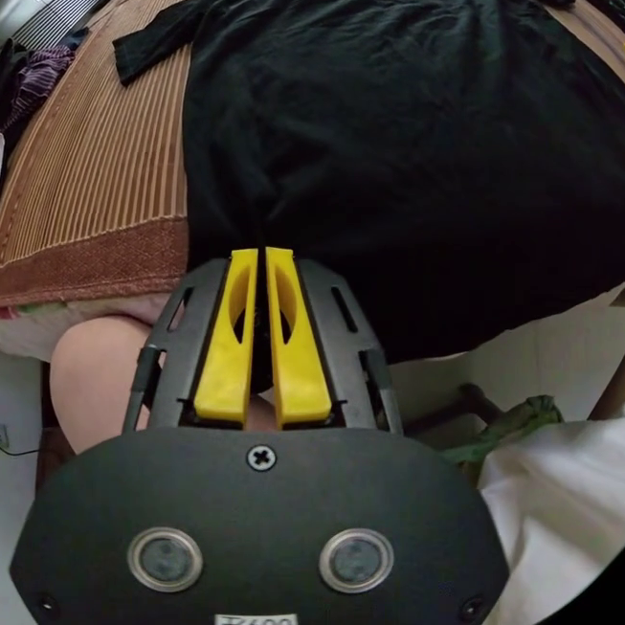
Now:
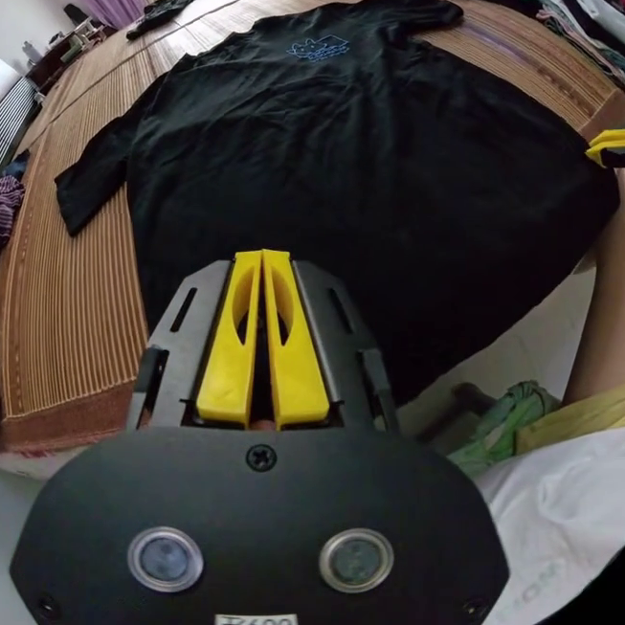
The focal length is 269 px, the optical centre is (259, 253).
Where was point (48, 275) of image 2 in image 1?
[76, 122]
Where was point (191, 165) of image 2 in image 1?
[272, 26]
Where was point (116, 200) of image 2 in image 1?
[178, 54]
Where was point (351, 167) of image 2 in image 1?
[458, 58]
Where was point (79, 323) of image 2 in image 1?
[93, 165]
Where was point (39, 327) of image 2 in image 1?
[49, 173]
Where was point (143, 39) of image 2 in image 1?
out of view
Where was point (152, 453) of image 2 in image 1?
on the gripper
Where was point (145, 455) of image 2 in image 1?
on the gripper
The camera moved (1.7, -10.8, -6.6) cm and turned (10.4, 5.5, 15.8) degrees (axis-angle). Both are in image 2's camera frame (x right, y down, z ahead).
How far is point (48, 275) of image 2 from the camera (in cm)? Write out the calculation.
Match in image 1: (76, 122)
Lens distortion: too large to triangulate
Estimated depth: about 45.0 cm
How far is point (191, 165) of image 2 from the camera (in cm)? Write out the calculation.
Match in image 1: (272, 26)
Lens distortion: too large to triangulate
Estimated depth: about 41.9 cm
